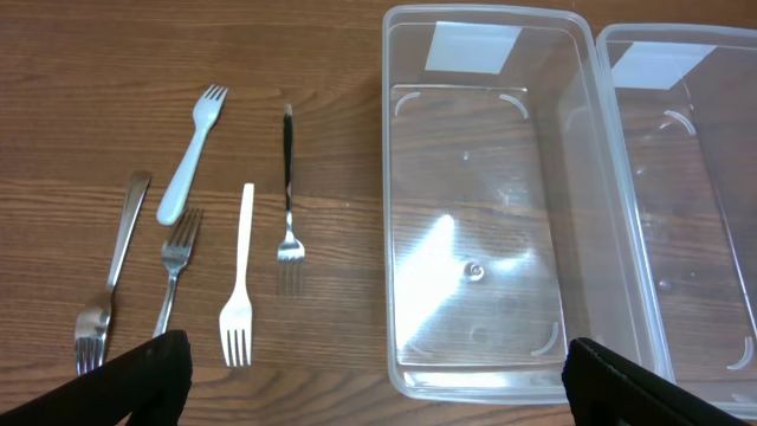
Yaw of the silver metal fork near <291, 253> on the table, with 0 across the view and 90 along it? 88°
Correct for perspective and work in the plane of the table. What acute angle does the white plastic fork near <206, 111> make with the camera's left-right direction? 79°
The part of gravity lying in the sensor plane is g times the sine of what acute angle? 18°
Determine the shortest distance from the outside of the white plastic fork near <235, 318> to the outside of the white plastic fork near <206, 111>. 5.0 centimetres
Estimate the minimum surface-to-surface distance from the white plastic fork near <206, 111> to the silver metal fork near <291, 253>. 7.9 centimetres
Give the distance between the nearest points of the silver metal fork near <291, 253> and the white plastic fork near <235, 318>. 2.3 centimetres
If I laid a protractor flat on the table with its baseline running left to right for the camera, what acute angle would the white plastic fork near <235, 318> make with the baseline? 86°
